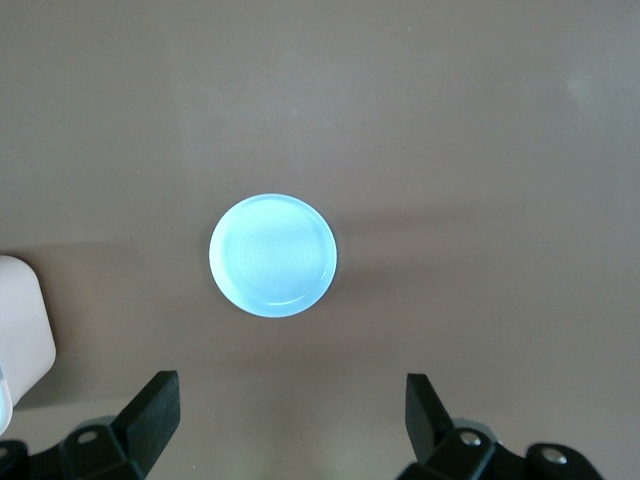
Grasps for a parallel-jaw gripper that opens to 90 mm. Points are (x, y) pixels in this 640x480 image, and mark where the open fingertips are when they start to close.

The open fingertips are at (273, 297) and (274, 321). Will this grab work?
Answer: Yes

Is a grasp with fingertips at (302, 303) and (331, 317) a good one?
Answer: No

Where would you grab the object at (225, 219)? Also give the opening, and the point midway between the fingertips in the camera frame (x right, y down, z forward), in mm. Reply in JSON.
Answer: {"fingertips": [[312, 270], [337, 280]], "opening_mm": 40, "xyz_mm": [4, 51, 585]}

